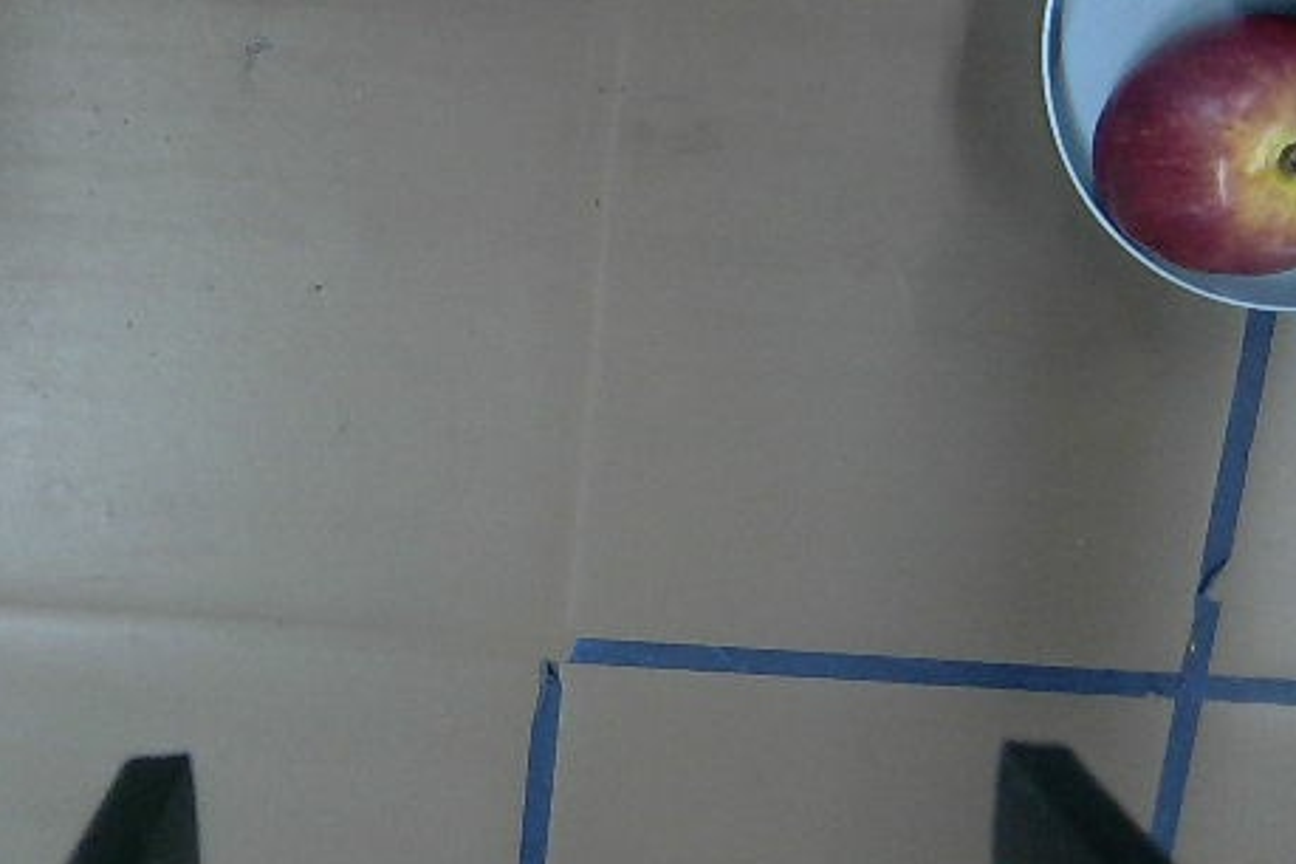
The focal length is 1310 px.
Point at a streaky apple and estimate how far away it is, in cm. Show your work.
Pixel: (1240, 145)
Endpoints: (1240, 18), (1240, 272)
Size in pixels = 272 - 18 = 254 px
Real size ~ 7.6 cm
Depth = focal length * real size / size in pixels = 1310 * 7.6 / 254 = 39.2 cm
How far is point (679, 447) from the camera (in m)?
0.465
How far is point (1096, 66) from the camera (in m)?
0.433
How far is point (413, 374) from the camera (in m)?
0.459
